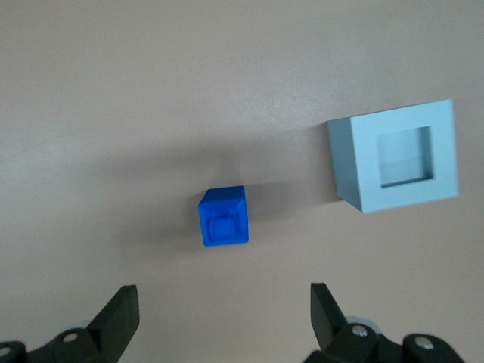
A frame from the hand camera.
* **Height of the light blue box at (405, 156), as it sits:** 8 cm
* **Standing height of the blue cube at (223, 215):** 8 cm
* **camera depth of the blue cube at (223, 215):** 28 cm
